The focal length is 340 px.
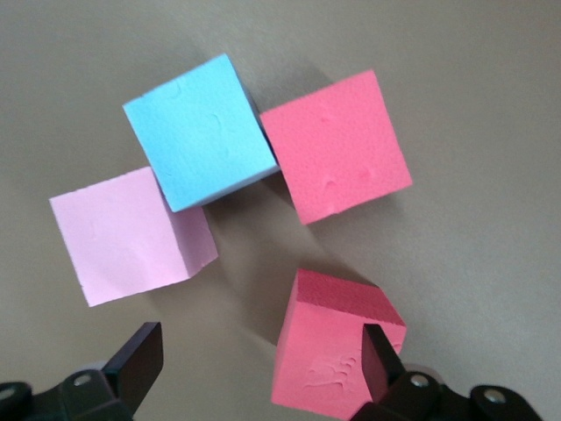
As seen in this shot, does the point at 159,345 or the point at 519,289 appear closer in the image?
the point at 159,345

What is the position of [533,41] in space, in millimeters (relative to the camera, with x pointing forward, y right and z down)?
(213, 158, -109)

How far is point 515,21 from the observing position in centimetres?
21.2

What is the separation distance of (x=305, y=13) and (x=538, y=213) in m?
0.20

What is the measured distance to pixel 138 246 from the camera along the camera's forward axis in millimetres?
179

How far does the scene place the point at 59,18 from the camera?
22.5 cm

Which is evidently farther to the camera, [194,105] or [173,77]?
[173,77]

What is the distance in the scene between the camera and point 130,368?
12.0 cm

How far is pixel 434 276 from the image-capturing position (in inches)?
9.22

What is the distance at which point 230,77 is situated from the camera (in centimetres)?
16.6

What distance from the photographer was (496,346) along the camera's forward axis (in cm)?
23.8

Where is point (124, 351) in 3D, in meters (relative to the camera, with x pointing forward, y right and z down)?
(0.123, -0.058, 0.050)

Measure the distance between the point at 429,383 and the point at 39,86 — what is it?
28.5cm

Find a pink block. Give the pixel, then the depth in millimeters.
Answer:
[131, 234], 179 millimeters

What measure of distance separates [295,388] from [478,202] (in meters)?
0.17

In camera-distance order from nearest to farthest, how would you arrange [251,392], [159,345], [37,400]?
[37,400], [159,345], [251,392]

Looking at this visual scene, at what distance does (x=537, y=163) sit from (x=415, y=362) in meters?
0.16

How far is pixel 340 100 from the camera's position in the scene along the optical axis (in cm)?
16.5
